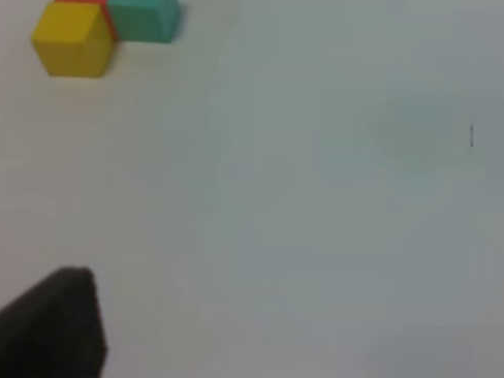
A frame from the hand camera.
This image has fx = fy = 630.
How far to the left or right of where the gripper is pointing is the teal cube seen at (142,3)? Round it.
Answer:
0.13 metres to the left
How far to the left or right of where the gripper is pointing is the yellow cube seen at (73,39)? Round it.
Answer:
0.17 metres to the left
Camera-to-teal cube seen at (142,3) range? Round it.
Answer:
roughly 0.48 metres
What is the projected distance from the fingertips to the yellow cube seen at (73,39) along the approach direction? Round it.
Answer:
roughly 0.35 metres
